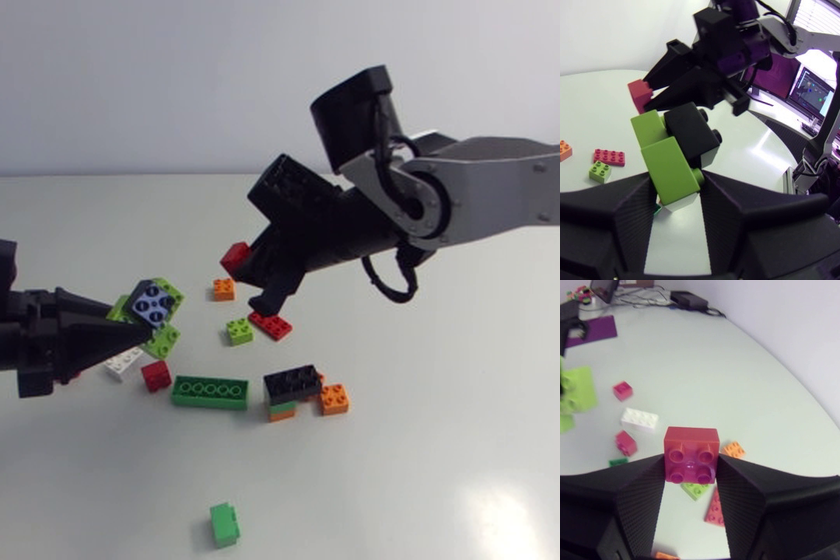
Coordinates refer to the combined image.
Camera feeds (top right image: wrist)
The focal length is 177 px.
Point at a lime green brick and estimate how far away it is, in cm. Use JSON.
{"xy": [665, 162], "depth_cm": 8.9}
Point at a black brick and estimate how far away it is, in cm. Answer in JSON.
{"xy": [691, 133], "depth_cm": 9.9}
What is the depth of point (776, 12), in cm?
19.1
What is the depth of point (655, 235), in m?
0.234
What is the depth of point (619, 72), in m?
0.804
